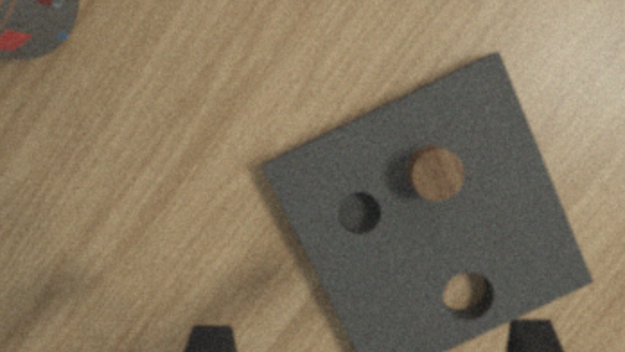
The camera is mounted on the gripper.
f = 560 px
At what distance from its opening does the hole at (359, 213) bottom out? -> 1.1cm.
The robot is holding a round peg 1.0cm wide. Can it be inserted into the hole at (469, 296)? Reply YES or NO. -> YES.
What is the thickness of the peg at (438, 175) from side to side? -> 2.0cm.
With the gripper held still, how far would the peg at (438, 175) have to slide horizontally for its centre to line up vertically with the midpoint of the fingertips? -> 4.5cm.
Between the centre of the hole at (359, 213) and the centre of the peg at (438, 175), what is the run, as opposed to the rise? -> 3.4cm.
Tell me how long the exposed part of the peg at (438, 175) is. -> 1.5cm.
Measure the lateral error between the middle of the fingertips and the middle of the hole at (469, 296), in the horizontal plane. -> 5.6cm.
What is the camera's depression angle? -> 82 deg.
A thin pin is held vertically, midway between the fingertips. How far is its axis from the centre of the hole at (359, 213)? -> 1.3cm.
